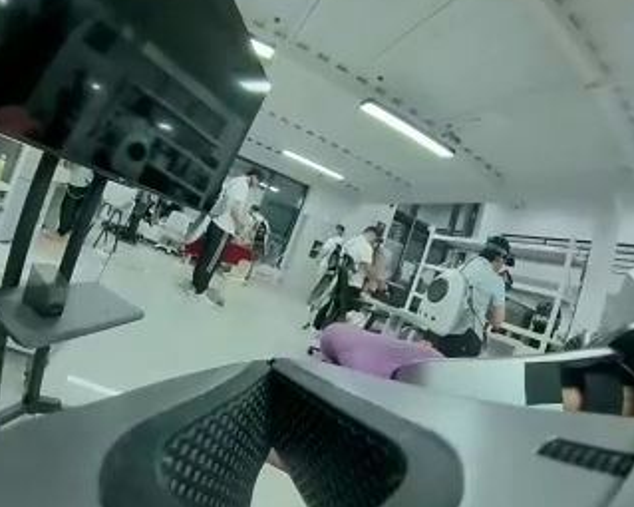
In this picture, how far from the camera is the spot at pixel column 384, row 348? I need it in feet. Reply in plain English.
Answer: The estimated depth of the spot at pixel column 384, row 348 from the camera is 0.6 ft.
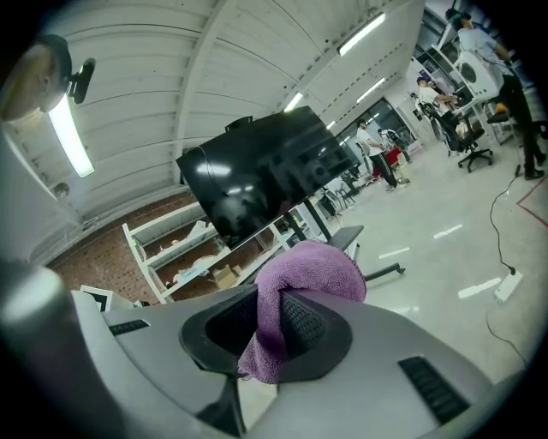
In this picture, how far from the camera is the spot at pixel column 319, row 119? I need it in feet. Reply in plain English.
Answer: The estimated depth of the spot at pixel column 319, row 119 from the camera is 3.3 ft.
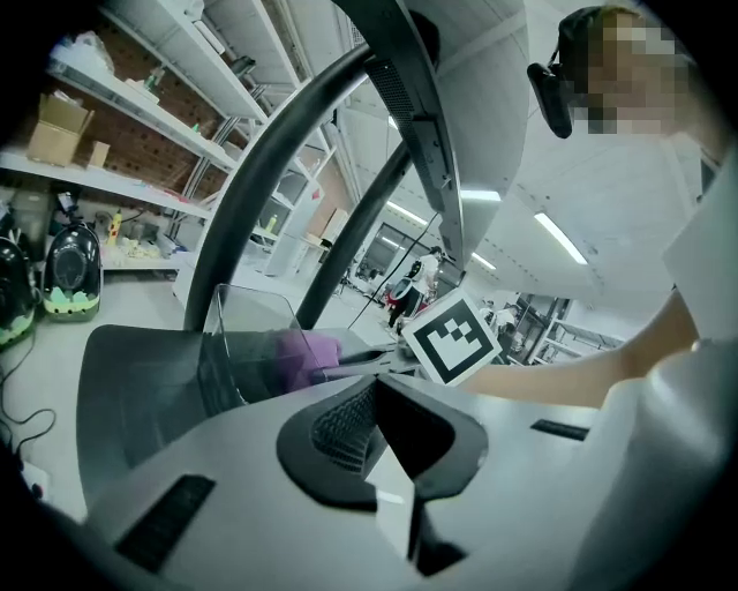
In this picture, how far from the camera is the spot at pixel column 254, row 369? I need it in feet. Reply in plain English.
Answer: The estimated depth of the spot at pixel column 254, row 369 from the camera is 0.3 ft.
